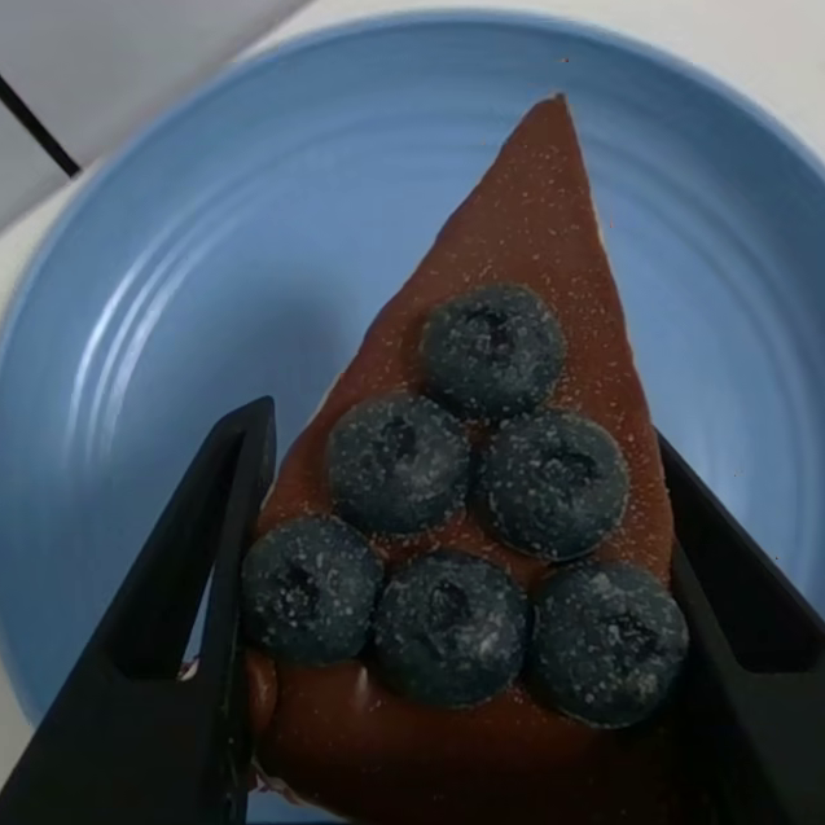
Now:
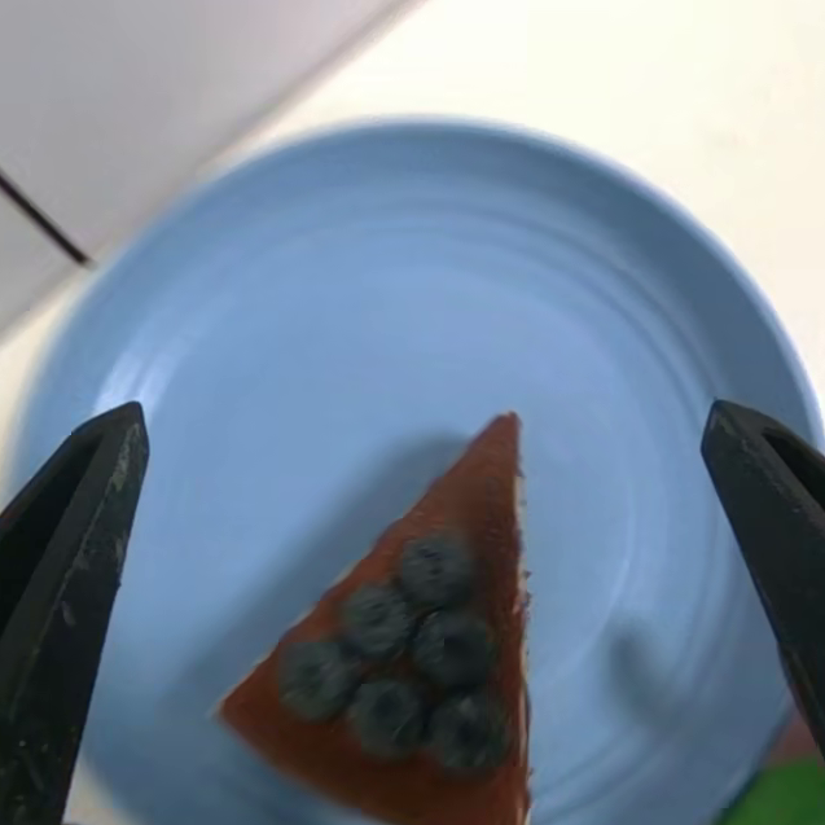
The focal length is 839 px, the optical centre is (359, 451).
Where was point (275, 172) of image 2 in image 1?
[296, 70]
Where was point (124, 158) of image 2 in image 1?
[123, 46]
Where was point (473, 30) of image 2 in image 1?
out of view
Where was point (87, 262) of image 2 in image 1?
[78, 170]
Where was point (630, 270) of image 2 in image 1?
[700, 192]
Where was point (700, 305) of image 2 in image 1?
[780, 234]
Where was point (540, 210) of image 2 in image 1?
[599, 121]
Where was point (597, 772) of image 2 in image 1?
hidden
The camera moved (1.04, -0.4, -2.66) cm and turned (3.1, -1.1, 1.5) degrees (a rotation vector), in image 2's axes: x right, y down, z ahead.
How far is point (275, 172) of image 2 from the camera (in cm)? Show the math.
Match in image 1: (296, 70)
Lens distortion: small
With the camera's turn undone = (296, 70) rotated by (-3.1, 1.1, -1.5) degrees = (304, 125)
Parallax in y = 125 - 172 = -47 px
Pixels from centre = 125 - 451 = -326 px
Depth = (focal length * move down - pixels from centre * move ahead) / parallax = (839 * (-0.4) - (-326) * (-2.66)) / (-47) = (-335.6 - 867.16) / (-47) = -1202.76 / (-47) = 25.6 cm
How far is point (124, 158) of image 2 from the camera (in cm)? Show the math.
Match in image 1: (123, 46)
Lens distortion: small
With the camera's turn undone = (123, 46) rotated by (-3.1, 1.1, -1.5) degrees = (136, 108)
Parallax in y = 108 - 158 = -50 px
Pixels from centre = 108 - 451 = -343 px
Depth = (focal length * move down - pixels from centre * move ahead) / parallax = (839 * (-0.4) - (-343) * (-2.66)) / (-50) = (-335.6 - 912.38) / (-50) = -1247.98 / (-50) = 25.0 cm
